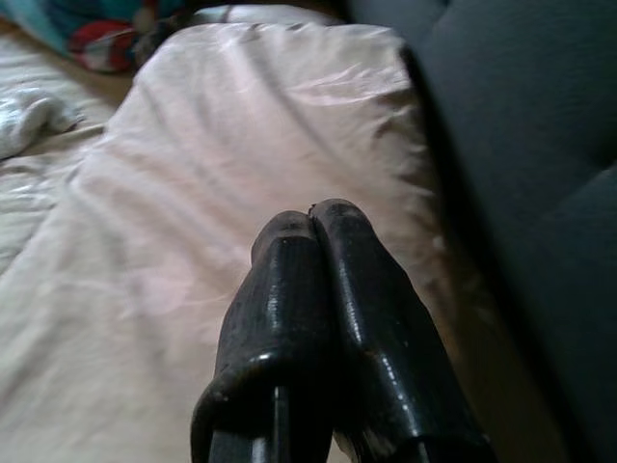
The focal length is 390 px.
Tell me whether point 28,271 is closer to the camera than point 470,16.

Yes.

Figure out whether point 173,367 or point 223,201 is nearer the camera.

Point 173,367.

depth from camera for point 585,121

248 mm.

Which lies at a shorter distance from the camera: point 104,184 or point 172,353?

Point 172,353.

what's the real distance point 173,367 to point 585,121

303 mm.

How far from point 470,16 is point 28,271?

437 mm.

